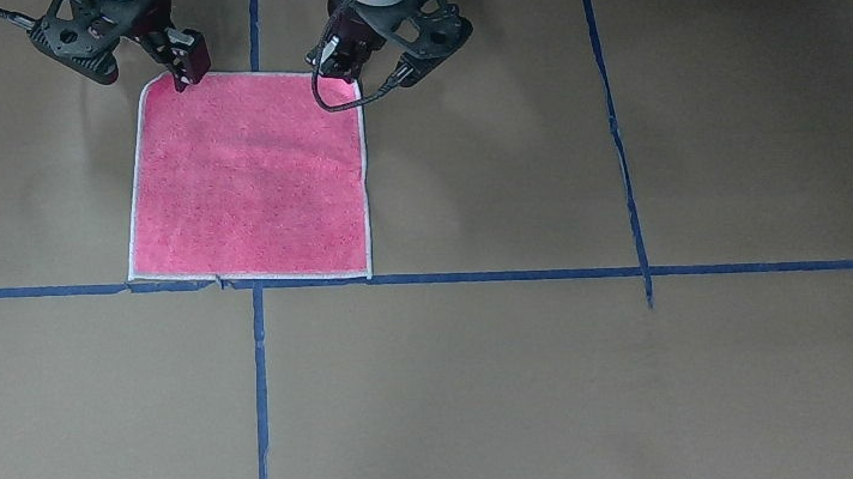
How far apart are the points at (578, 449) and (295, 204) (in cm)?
36.2
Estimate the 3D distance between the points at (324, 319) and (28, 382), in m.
0.29
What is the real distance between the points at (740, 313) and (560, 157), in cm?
23.9
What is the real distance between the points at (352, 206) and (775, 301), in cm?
44.1
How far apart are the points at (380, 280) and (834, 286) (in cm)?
46.8
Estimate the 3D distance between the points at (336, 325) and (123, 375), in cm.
20.8
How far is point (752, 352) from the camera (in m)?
0.82
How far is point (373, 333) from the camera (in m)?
0.82
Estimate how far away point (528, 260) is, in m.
0.85
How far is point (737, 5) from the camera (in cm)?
100.8
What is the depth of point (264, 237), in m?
0.85
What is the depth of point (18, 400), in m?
0.78
